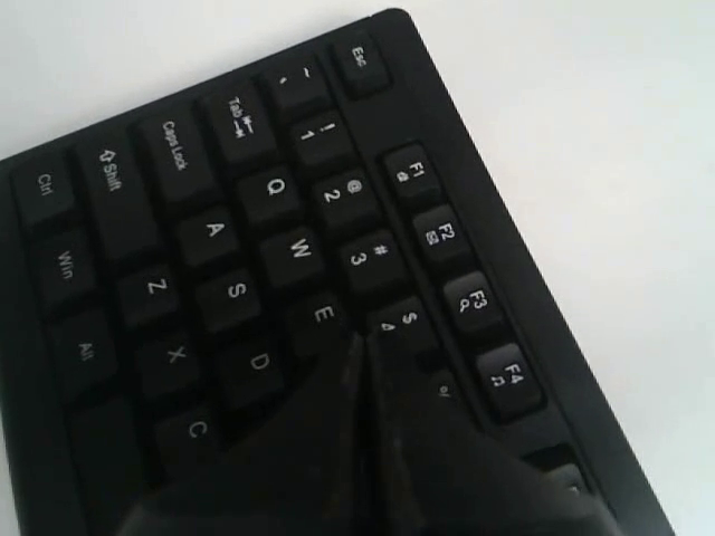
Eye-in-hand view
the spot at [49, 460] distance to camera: 5 inches.
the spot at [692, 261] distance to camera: 6 inches.
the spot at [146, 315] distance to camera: 6 inches.
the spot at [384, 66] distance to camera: 6 inches.
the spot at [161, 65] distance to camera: 7 inches.
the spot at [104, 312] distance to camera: 6 inches.
